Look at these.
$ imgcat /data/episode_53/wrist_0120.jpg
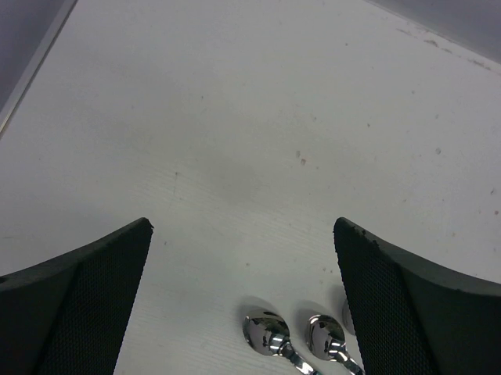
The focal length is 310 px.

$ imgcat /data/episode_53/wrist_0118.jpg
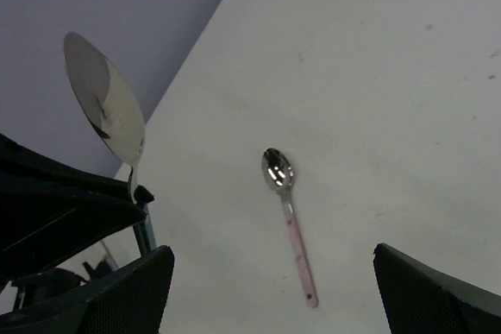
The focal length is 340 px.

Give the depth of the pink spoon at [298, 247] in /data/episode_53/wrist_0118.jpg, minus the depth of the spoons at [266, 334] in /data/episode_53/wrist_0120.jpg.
11.9 centimetres
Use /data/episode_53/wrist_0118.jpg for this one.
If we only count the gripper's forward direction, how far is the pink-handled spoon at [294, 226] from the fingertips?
16.5 centimetres
